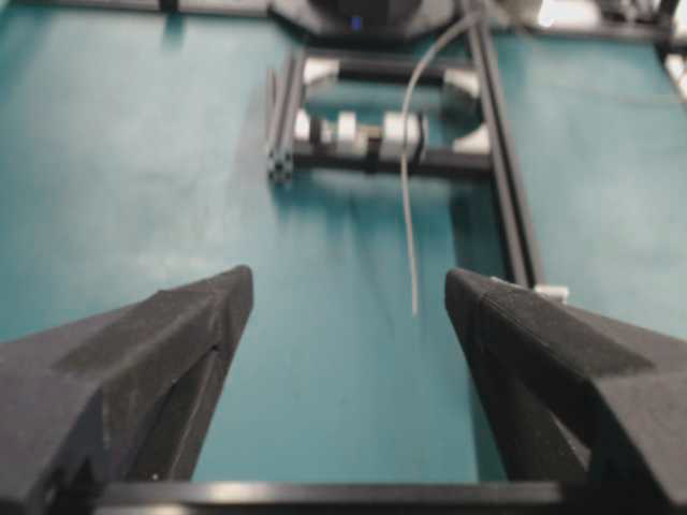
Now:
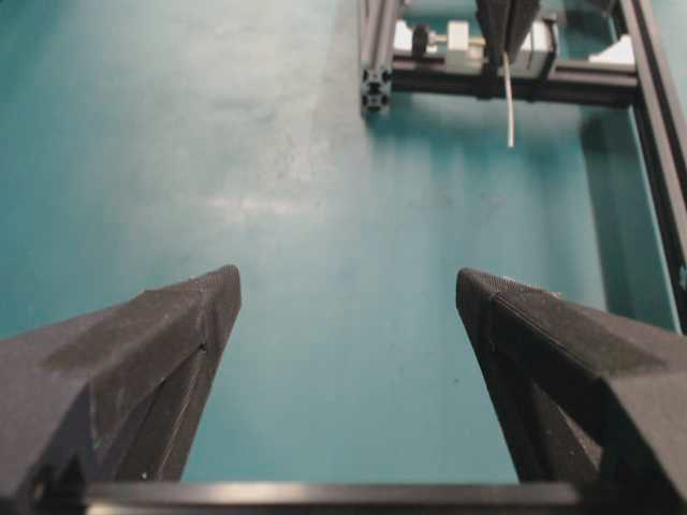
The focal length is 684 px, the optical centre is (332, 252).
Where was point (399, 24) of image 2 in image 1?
[300, 112]
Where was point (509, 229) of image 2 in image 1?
[389, 281]
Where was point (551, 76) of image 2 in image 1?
[422, 159]
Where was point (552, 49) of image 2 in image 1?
[421, 137]
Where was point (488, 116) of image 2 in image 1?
[375, 190]
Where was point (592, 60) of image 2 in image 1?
[455, 146]
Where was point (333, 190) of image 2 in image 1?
[243, 250]
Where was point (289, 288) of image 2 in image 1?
hidden
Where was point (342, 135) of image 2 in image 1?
[252, 205]
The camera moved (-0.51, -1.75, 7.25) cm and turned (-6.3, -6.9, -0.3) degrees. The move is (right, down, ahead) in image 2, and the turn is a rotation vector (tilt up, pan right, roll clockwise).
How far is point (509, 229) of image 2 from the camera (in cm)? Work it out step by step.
Same point in image 1: (389, 281)
Lens distortion: small
With the camera's turn undone = (389, 281) rotated by (6.3, 6.9, 0.3) degrees = (473, 206)
Shift in x = 473 - 509 = -36 px
Pixels from centre = 473 - 332 = 141 px
Depth = (focal length * move right - pixels from centre * move ahead) / shift = (684 * (-0.51) - 141 * 7.25) / (-36) = (-348.84 - 1022.25) / (-36) = -1371.09 / (-36) = 38.1 cm
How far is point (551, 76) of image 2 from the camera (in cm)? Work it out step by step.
Same point in image 1: (422, 159)
Lens distortion: small
With the camera's turn undone = (422, 159) rotated by (6.3, 6.9, 0.3) degrees = (511, 78)
Shift in x = 511 - 551 = -40 px
Pixels from centre = 511 - 332 = 179 px
Depth = (focal length * move right - pixels from centre * move ahead) / shift = (684 * (-0.51) - 179 * 7.25) / (-40) = (-348.84 - 1297.75) / (-40) = -1646.59 / (-40) = 41.2 cm
